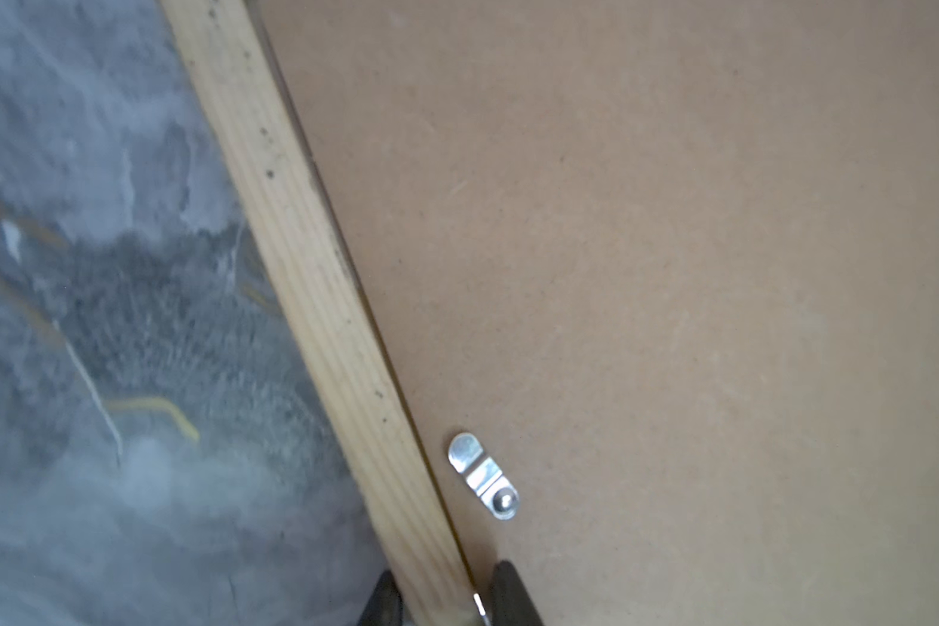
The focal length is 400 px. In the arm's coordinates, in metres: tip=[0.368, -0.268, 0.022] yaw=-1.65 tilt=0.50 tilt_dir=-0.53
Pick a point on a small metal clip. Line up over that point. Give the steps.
Small metal clip: pixel (475, 465)
Where the gripper would land: (442, 592)
Offset right in the picture ≈ 0.010 m
Offset up in the picture ≈ 0.026 m
Picture right, in the arm's axes = (cos(yaw), sin(yaw)) = (cos(-1.65), sin(-1.65)) = (-0.079, -0.997)
Picture up, in the arm's axes = (-sin(yaw), cos(yaw)) = (0.997, -0.079)
Move = offset right × picture right + offset up × picture up = 0.010 × (-0.079, -0.997) + 0.026 × (0.997, -0.079) = (0.025, -0.012) m
New position = tip + move = (0.368, -0.268) + (0.025, -0.012) = (0.393, -0.280) m
Distance to move = √(0.025² + (-0.012)²) = 0.028 m
Lined up before the move (within 0.02 m)? 0.028 ≥ 0.02, so no
